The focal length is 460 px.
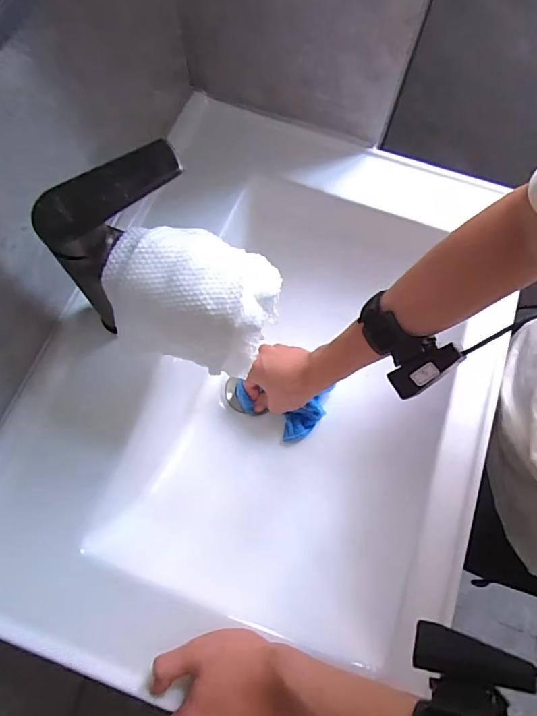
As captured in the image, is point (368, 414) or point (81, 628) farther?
point (368, 414)

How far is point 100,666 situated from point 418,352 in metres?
0.38

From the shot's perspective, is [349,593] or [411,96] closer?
[349,593]

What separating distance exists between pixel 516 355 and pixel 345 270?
222mm

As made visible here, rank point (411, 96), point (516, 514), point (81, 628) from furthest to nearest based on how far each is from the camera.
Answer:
point (411, 96) → point (516, 514) → point (81, 628)

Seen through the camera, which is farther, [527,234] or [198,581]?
[198,581]

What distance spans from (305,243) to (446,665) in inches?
16.58

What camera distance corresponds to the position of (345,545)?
474 millimetres

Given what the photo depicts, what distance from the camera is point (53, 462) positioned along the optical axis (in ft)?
1.46

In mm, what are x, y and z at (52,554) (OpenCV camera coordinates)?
(-192, 175, 406)

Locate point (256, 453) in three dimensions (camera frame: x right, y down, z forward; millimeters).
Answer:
(-15, 114, 544)

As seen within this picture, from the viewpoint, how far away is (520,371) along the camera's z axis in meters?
0.52

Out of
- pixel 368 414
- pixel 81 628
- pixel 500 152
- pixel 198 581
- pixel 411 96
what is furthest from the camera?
pixel 500 152

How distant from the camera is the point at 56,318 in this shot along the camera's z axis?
0.45 m

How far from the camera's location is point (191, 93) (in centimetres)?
56.4

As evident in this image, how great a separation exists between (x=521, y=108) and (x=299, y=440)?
0.85 m

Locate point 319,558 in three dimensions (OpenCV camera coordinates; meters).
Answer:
(0.052, 0.204, 0.463)

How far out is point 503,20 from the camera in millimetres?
773

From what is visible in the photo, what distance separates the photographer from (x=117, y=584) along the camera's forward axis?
1.310 ft

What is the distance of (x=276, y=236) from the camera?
535mm

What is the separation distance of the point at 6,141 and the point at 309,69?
332mm

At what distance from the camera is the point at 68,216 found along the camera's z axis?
305 millimetres

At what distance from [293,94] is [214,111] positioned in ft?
0.33
